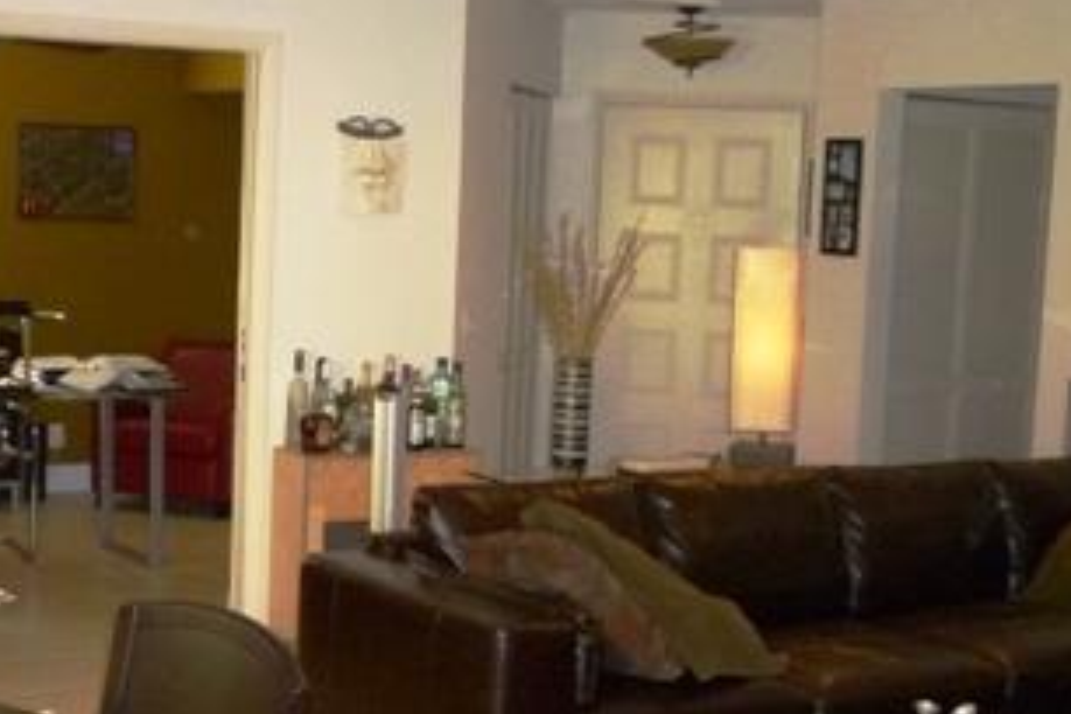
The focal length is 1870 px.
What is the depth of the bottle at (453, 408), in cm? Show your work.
Opposite edges: (455, 358), (452, 448)
True size: about 32.5 cm
Apparent size = sqrt((455 - 452)^2 + (448 - 358)^2) = 90 px
Depth = focal length * true size / apparent size = 1870 * 32.5 / 90 = 675.3 cm
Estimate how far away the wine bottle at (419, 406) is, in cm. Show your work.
Opposite edges: (417, 364), (417, 450)
True size: about 30.7 cm
Apparent size = 450 - 364 = 86 px
Depth = focal length * true size / apparent size = 1870 * 30.7 / 86 = 667.5 cm
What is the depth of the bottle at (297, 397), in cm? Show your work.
Opposite edges: (303, 348), (297, 448)
True size: about 34.4 cm
Apparent size = sqrt((303 - 297)^2 + (448 - 348)^2) = 100 px
Depth = focal length * true size / apparent size = 1870 * 34.4 / 100 = 643.3 cm
